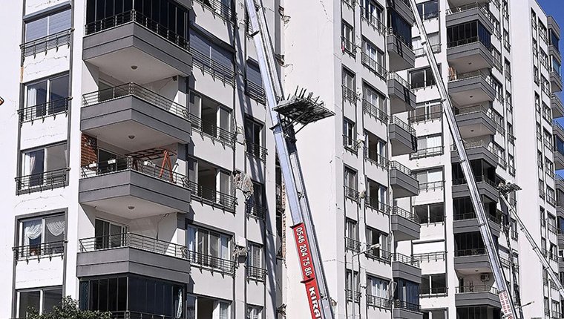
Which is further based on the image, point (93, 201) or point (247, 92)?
point (247, 92)

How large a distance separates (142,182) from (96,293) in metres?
5.51

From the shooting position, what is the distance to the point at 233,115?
53625 mm

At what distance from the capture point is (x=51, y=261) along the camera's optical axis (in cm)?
4403

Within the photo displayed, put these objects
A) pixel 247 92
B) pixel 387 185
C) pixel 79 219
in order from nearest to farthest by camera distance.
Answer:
pixel 79 219, pixel 247 92, pixel 387 185

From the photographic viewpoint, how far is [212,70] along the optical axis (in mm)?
52469

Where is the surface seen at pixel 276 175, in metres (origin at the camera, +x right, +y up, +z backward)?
(-0.35, -0.99, -58.25)

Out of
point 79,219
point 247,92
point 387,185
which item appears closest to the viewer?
point 79,219

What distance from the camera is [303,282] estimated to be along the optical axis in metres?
46.2

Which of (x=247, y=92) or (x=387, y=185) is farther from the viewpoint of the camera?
(x=387, y=185)

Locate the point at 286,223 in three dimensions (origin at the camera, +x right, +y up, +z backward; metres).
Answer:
(0.26, -4.04, -58.88)

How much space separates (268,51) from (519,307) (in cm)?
3942

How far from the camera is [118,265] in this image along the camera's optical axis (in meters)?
42.2

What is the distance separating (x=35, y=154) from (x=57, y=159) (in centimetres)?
150

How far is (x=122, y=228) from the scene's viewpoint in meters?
47.7

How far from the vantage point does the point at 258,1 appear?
51594 millimetres

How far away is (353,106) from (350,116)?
0.99 m

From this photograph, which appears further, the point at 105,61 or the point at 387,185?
the point at 387,185

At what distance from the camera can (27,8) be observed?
48562 millimetres

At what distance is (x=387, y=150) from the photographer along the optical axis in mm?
67812

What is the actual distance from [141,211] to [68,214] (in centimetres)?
408

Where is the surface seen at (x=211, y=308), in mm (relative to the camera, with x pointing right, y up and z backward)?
(-3798, -7974, -50188)

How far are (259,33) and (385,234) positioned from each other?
21.2 metres
